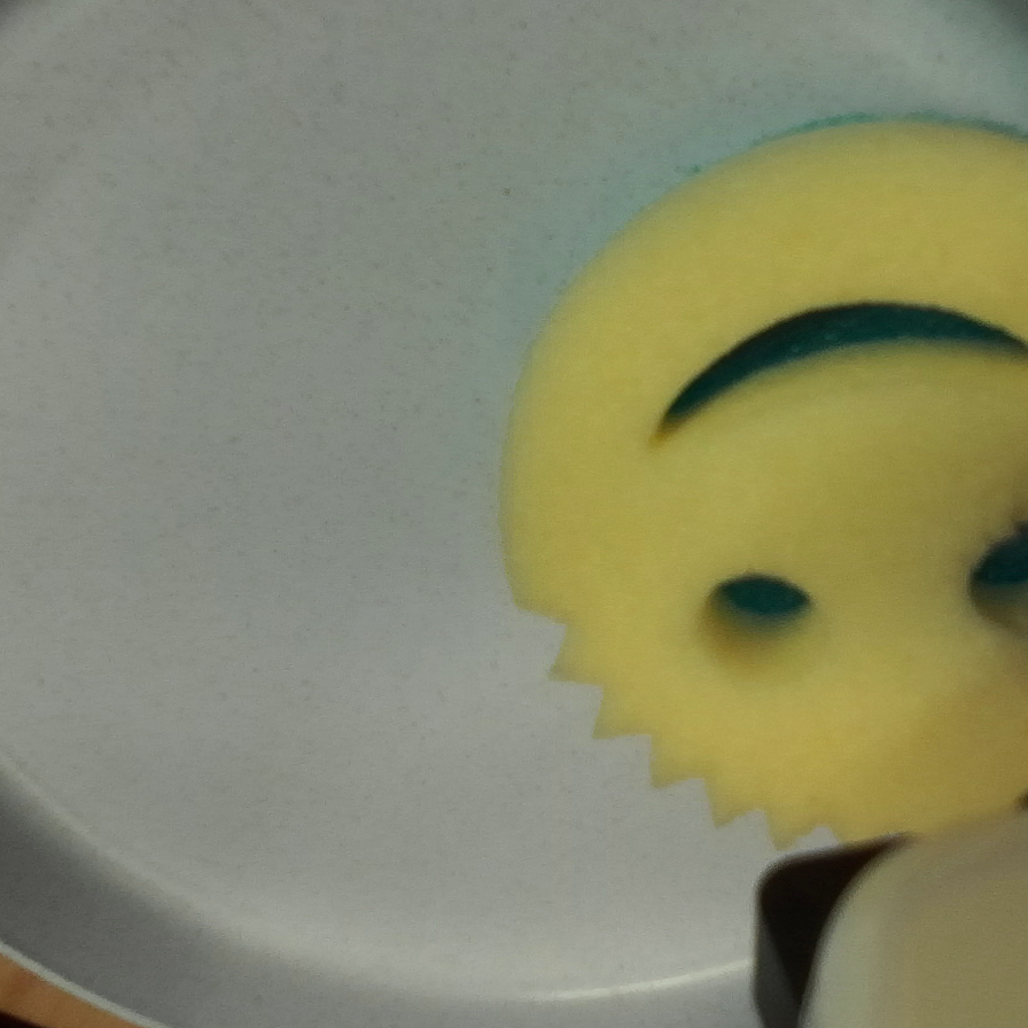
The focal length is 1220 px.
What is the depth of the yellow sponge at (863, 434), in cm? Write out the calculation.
Real span ~ 9.5 cm
Edges: (675, 781), (1024, 139)
Apparent span = sqrt((1024 - 675)**2 + (781 - 139)**2) = 731 px
Depth = focal length * real span / apparent span = 1220 * 9.5 / 731 = 15.9 cm
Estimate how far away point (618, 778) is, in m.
0.239
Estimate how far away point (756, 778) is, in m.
0.173
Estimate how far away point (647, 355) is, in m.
0.143
